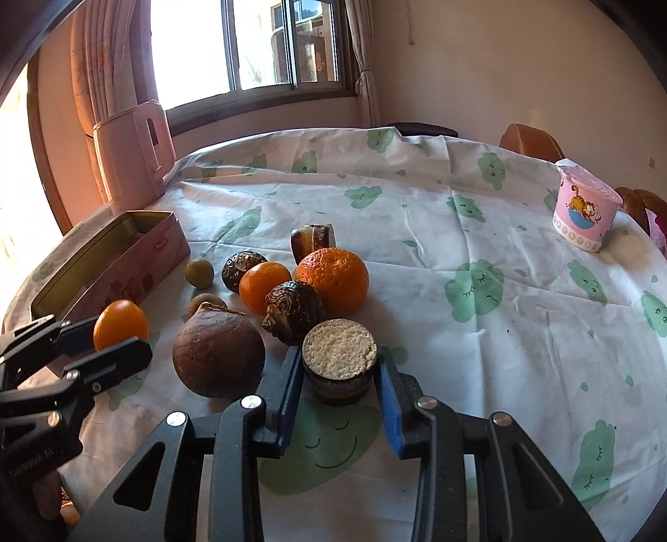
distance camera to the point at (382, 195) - 29.1 centimeters.
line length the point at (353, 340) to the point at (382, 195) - 22.9 centimeters.
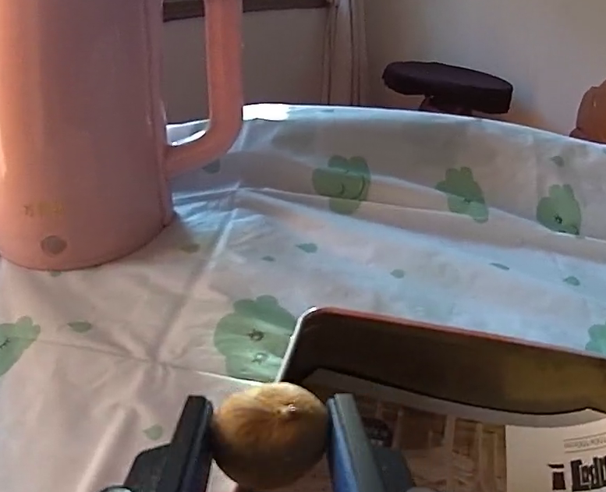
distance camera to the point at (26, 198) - 26.5 centimeters.
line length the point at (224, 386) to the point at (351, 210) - 18.0 centimeters.
